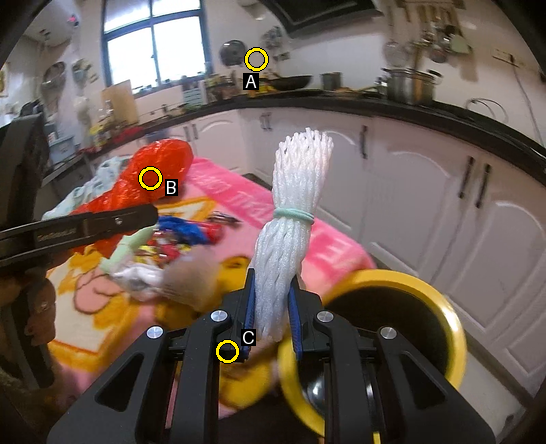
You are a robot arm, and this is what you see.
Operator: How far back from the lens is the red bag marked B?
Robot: 5.7 inches
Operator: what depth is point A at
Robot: 68.7 inches
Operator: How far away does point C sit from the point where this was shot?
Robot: 2.5 inches
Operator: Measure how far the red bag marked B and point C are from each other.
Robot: 5.5 inches
